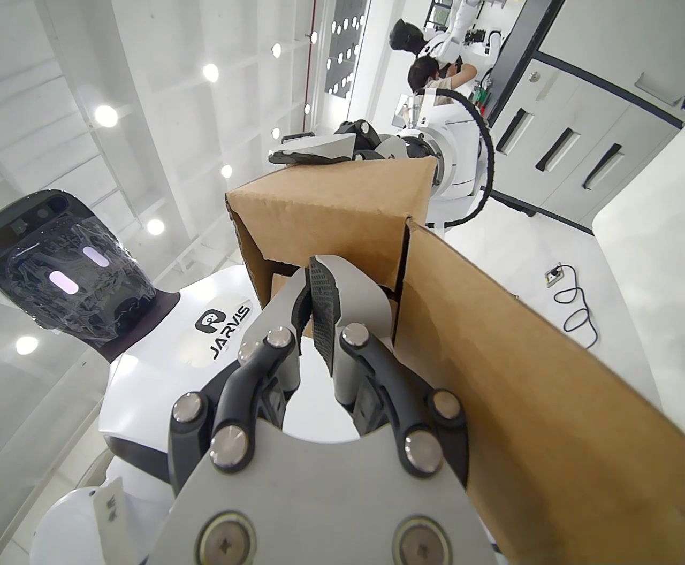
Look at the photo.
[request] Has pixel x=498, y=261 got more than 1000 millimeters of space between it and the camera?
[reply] yes
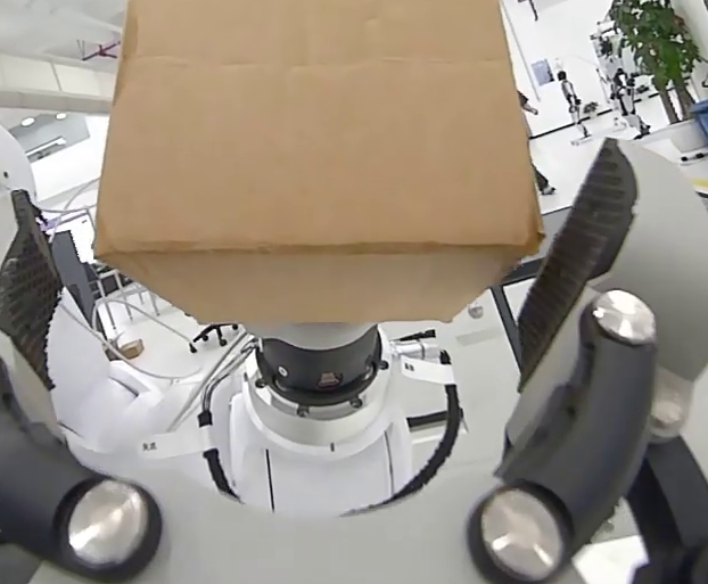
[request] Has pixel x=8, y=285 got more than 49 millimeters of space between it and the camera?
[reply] yes
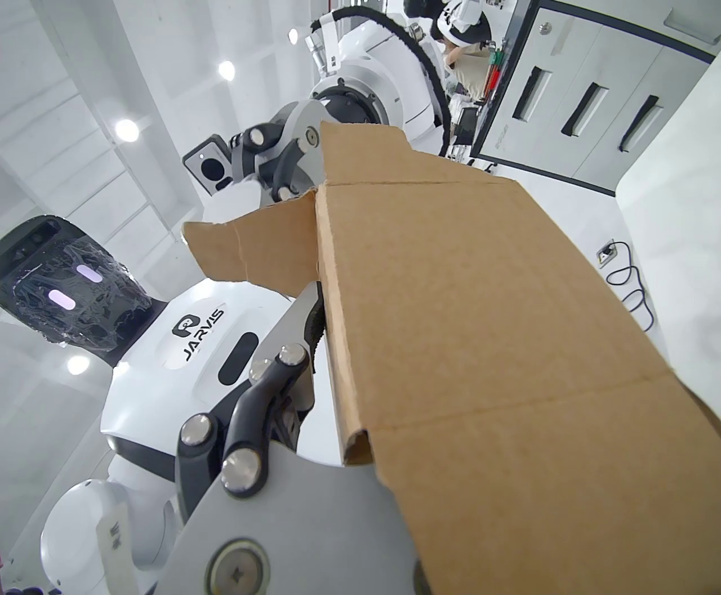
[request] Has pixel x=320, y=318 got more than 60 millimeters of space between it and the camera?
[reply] yes
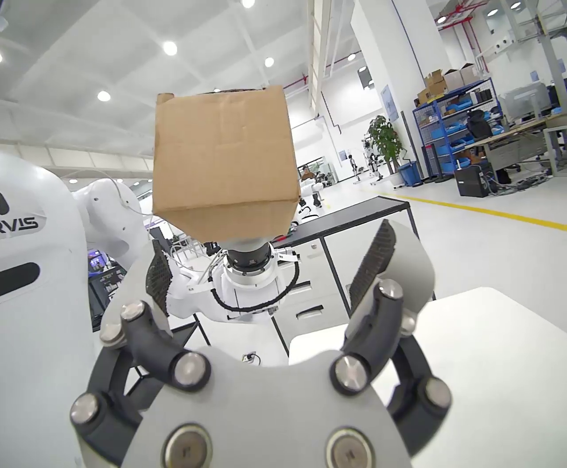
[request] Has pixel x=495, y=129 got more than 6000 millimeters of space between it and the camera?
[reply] no
